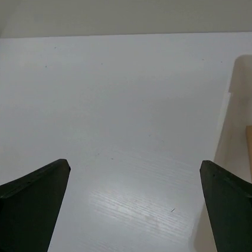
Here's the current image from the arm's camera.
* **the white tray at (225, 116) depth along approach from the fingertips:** 13cm
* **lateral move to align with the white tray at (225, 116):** right: 11cm
